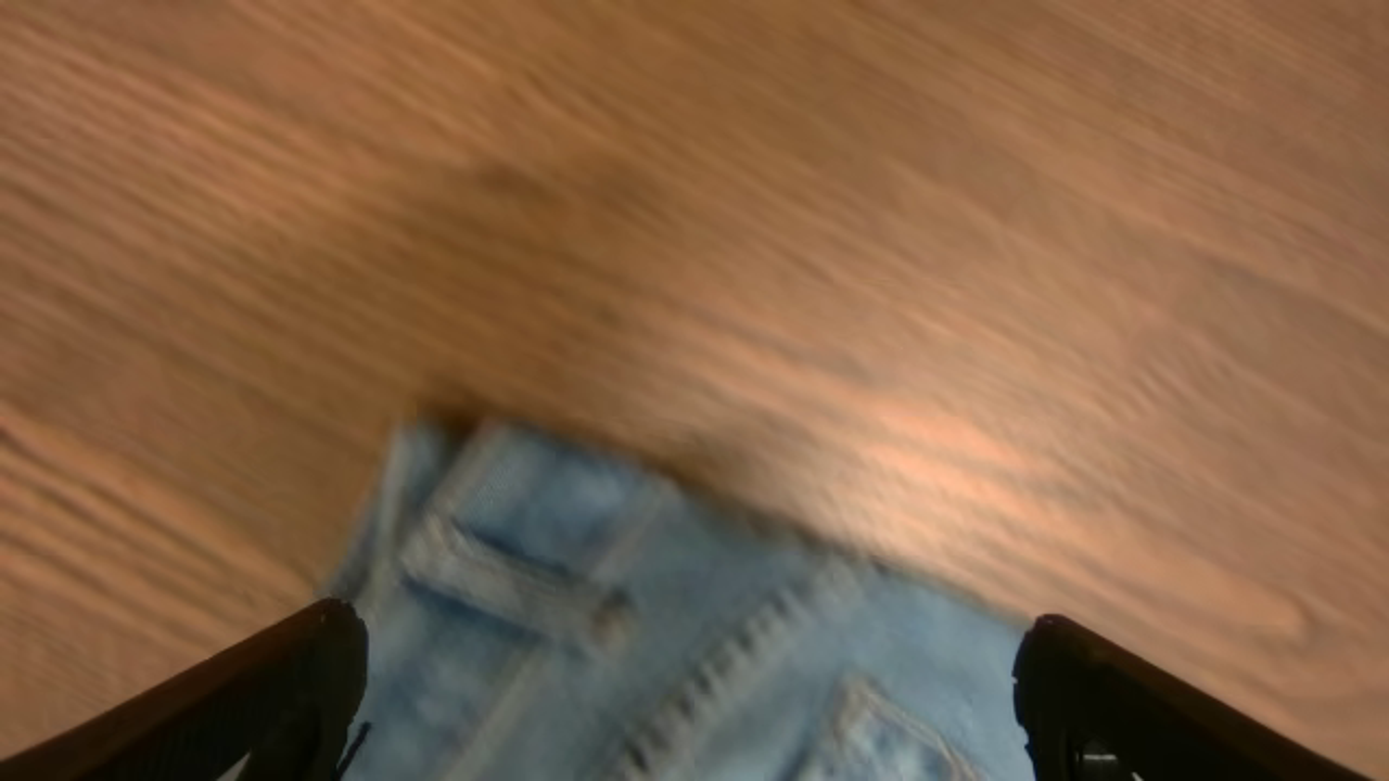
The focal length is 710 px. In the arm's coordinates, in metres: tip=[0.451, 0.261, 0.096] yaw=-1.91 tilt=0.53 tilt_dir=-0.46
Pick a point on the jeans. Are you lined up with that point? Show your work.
Jeans: pixel (619, 671)
Spot straight below the gripper: (666, 538)
Gap right in the image ≈ -0.012 m
Gap up in the image ≈ -0.036 m
Image right, in the arm's axes = (cos(yaw), sin(yaw)) = (cos(-1.91), sin(-1.91)) = (-0.333, -0.943)
Image up, in the arm's axes = (-sin(yaw), cos(yaw)) = (0.943, -0.333)
Move = gap right × image right + gap up × image up = -0.012 × (-0.333, -0.943) + (-0.036) × (0.943, -0.333) = (-0.030, 0.023) m
Goal = tip + move = (0.451, 0.261) + (-0.030, 0.023) = (0.421, 0.284) m
Length of the move = √((-0.030)² + 0.023²) = 0.038 m
Lined up (within 0.02 m)? 0.038 ≥ 0.02, so no
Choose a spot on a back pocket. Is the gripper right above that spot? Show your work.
Back pocket: pixel (875, 747)
Spot straight below the gripper: (666, 538)
Gap right in the image ≈ 0.060 m
Gap up in the image ≈ -0.058 m
Image right, in the arm's axes = (cos(yaw), sin(yaw)) = (cos(-1.91), sin(-1.91)) = (-0.333, -0.943)
Image up, in the arm's axes = (-sin(yaw), cos(yaw)) = (0.943, -0.333)
Move = gap right × image right + gap up × image up = 0.060 × (-0.333, -0.943) + (-0.058) × (0.943, -0.333) = (-0.075, -0.037) m
Goal = tip + move = (0.451, 0.261) + (-0.075, -0.037) = (0.376, 0.224) m
Length of the move = √((-0.075)² + (-0.037)²) = 0.084 m
Lined up (within 0.02 m)? 0.084 ≥ 0.02, so no
